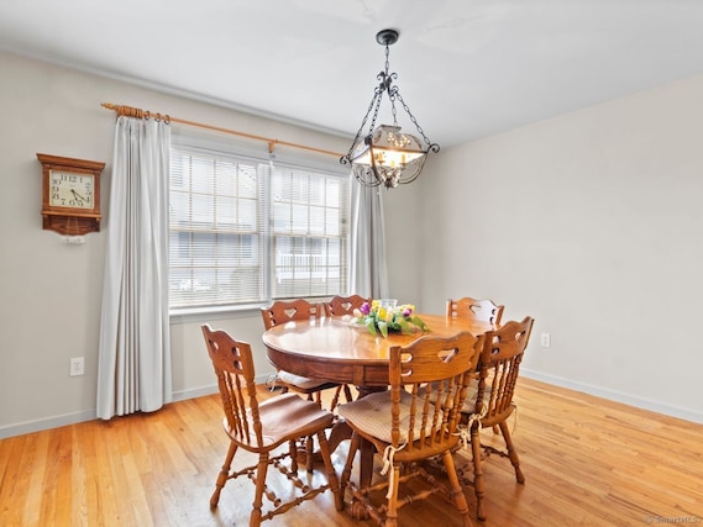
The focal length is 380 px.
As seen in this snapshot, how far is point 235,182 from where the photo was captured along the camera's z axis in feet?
11.6

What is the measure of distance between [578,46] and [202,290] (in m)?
3.39

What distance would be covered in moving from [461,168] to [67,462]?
4.39 meters

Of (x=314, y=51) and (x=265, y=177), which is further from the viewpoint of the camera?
(x=265, y=177)

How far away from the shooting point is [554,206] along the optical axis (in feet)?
12.0

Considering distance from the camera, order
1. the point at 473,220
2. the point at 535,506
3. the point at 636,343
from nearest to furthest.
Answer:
the point at 535,506 < the point at 636,343 < the point at 473,220

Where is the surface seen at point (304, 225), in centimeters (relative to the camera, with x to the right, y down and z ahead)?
(-49, -40, 398)

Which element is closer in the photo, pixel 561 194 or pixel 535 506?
pixel 535 506

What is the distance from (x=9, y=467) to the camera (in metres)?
2.16

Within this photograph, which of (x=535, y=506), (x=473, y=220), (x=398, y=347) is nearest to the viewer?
(x=398, y=347)

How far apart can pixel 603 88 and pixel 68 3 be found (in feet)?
12.2

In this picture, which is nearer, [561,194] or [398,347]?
[398,347]

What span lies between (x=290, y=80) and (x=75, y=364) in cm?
264

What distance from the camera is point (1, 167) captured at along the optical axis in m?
2.51

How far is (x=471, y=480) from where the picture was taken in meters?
2.03

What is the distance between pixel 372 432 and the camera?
1.62 m

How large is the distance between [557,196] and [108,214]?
391 cm

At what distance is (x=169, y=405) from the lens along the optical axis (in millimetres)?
3070

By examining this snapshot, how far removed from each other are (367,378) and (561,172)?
3106mm

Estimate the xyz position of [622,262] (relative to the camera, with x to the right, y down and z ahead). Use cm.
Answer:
(231, -1, 321)

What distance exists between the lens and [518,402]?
3174 mm

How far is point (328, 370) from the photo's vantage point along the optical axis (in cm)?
164

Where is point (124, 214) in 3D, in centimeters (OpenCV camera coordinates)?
(-170, -37, 283)
